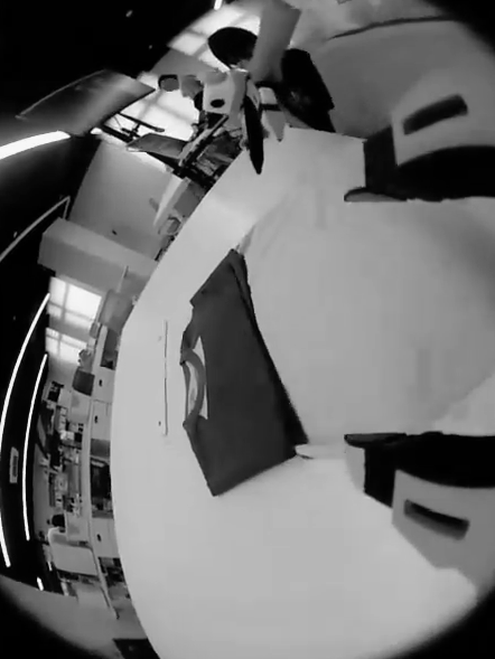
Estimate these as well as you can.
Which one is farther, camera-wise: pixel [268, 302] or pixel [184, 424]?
Pixel [184, 424].
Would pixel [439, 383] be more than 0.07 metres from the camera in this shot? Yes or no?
Yes.
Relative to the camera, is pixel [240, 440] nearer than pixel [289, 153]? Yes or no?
Yes.
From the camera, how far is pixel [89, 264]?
~3.566 metres.
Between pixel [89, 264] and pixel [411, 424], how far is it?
~4.778 metres.
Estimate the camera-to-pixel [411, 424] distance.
~0.127 metres.
